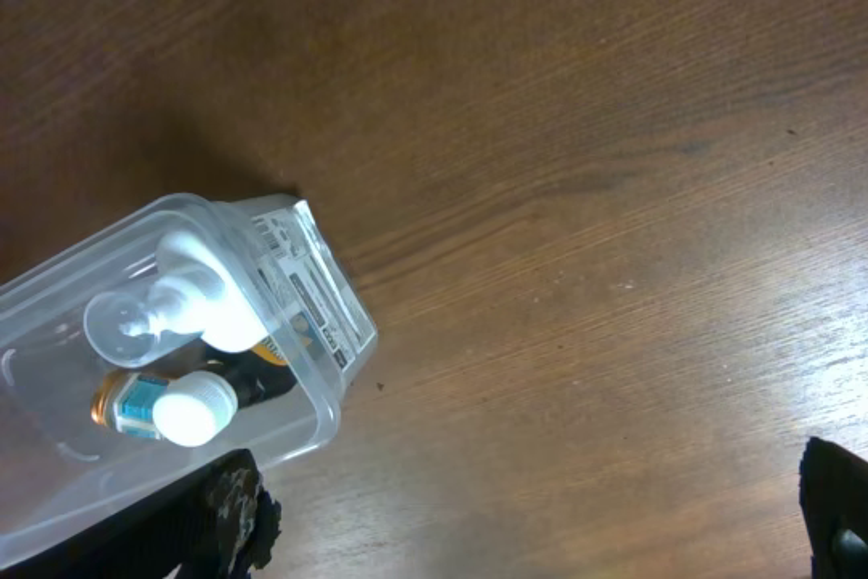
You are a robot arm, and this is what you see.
Left of the end effector or right of it, where's the white bottle at (145, 319)?
(A) left
(B) right
A
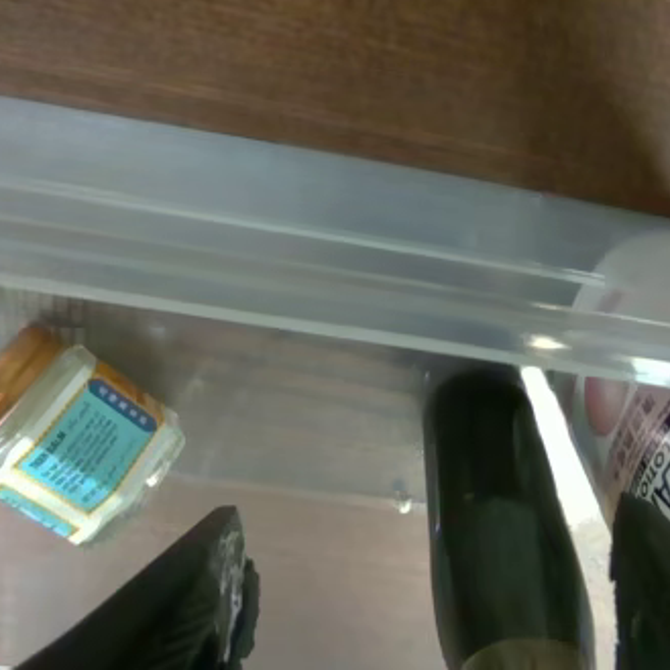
Left of the end effector or right of it, where's the dark bottle at (516, 626)?
(A) left
(B) right
B
